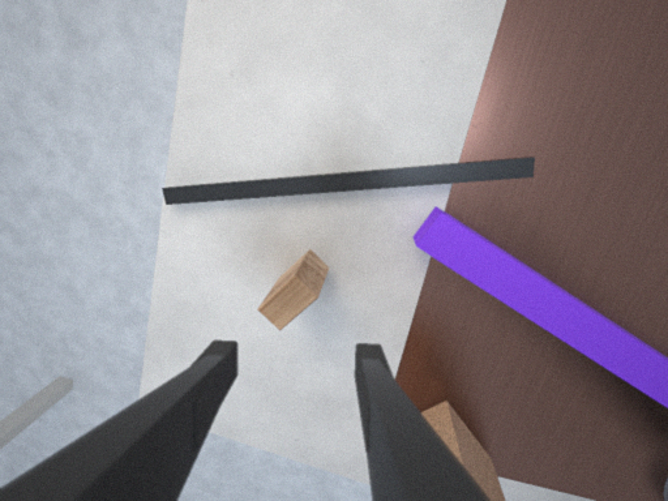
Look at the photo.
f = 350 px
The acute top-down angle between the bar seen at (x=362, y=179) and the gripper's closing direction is 7 deg.
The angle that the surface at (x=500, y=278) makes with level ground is 0 deg.
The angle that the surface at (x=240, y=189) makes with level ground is 1 deg.
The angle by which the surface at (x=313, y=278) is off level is 90 deg.
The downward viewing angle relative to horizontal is 71 deg.
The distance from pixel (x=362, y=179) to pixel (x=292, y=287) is 80 millimetres.
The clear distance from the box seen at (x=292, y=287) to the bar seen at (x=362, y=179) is 39 millimetres.
